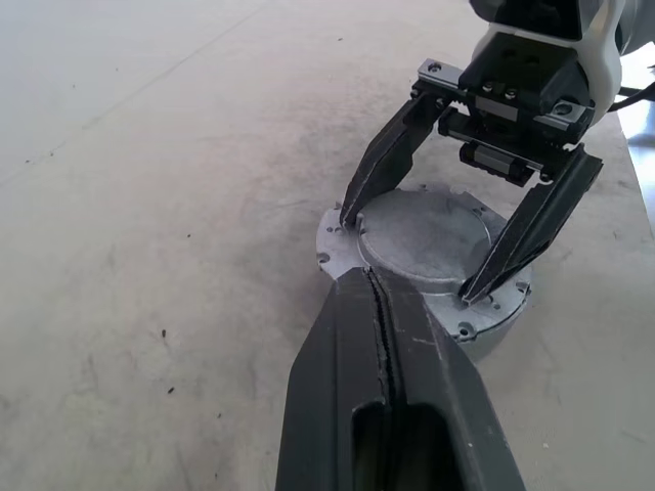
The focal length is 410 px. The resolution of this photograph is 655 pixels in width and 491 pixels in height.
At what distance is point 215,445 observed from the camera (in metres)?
0.15

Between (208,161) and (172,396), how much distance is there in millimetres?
153

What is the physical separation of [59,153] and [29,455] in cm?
19.4

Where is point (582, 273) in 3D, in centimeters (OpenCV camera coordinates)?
(13.6, 1.3, 21.4)

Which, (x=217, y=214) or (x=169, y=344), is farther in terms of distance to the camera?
(x=217, y=214)

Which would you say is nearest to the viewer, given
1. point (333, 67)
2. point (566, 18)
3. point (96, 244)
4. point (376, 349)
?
point (376, 349)

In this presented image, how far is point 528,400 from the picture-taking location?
16.6cm

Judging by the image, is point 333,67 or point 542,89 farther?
point 333,67

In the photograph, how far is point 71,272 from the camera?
0.20 m

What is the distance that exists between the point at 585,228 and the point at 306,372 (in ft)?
0.78

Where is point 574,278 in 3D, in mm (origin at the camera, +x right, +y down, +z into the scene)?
(130, 16, 211)

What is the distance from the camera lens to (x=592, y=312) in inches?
7.74

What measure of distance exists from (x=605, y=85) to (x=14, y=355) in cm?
26.7

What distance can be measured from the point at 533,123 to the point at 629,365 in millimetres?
117

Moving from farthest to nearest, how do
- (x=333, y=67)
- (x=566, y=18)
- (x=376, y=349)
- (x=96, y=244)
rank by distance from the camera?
1. (x=333, y=67)
2. (x=96, y=244)
3. (x=566, y=18)
4. (x=376, y=349)

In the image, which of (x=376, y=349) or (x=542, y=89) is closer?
(x=376, y=349)

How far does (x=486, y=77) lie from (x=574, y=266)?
120 mm

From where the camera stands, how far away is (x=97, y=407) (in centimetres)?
15.6

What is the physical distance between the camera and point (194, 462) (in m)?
0.14

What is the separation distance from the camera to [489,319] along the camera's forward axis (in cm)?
15.2

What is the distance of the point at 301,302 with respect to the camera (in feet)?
0.62

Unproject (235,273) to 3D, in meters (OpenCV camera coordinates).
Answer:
(-0.046, 0.012, 0.201)

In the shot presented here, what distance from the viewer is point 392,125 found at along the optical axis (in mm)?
188
